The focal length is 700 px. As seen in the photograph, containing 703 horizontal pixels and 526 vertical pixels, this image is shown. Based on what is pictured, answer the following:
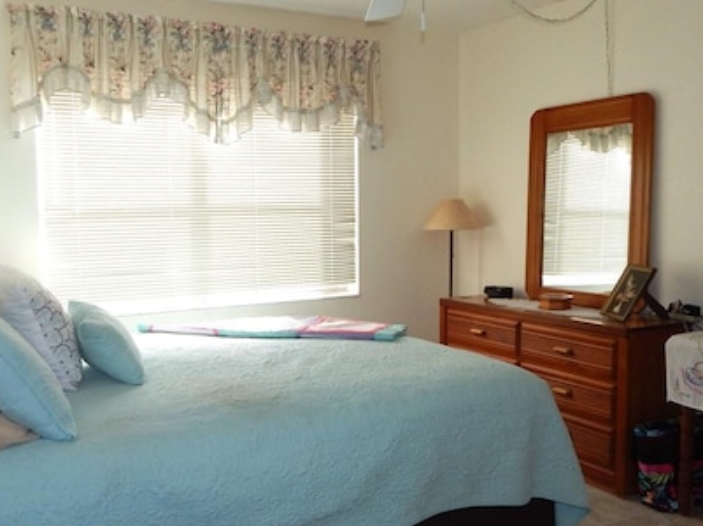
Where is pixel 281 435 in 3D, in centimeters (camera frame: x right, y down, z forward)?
(-19, 48, 191)

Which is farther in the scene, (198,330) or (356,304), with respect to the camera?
(356,304)

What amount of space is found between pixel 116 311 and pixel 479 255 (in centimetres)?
238

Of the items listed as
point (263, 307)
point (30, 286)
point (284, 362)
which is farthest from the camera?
point (263, 307)

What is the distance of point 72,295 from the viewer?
3622 mm

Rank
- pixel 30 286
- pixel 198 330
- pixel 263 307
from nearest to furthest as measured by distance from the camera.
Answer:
1. pixel 30 286
2. pixel 198 330
3. pixel 263 307

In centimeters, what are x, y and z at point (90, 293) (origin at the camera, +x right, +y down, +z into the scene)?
(-140, 16, 367)

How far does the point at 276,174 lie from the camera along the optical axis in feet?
13.8

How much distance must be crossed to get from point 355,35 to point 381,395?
2832 millimetres

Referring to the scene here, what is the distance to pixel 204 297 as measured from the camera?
403 cm

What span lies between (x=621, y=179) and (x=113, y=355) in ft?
9.17

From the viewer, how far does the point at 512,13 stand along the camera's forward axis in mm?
4270

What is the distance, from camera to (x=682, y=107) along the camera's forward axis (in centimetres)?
356

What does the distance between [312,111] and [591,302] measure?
6.35 feet

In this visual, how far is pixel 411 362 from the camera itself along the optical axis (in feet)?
8.47

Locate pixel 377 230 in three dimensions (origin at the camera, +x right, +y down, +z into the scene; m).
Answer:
(0.17, -0.21, 4.56)

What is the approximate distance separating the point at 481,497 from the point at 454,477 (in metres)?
0.12

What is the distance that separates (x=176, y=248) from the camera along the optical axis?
391cm

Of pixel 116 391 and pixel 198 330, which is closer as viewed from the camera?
pixel 116 391

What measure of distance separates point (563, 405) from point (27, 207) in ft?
9.58

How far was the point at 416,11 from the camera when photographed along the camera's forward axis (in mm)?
4147

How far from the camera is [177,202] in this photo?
12.8 ft

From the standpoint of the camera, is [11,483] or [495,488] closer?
[11,483]
